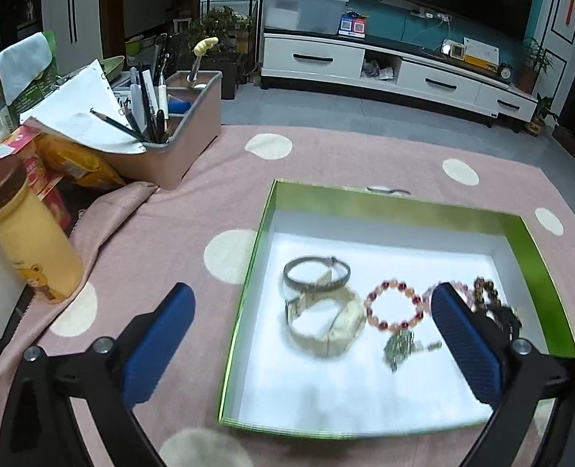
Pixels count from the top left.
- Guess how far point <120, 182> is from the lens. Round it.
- 33 cm from the camera.
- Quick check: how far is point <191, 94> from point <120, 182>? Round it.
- I'd say 16 cm.
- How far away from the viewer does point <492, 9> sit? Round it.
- The camera is 118 cm from point <492, 9>.
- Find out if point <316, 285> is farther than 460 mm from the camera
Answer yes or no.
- no
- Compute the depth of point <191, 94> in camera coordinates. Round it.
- Looks like 36 cm.
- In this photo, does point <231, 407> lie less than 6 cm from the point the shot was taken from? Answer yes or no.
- no
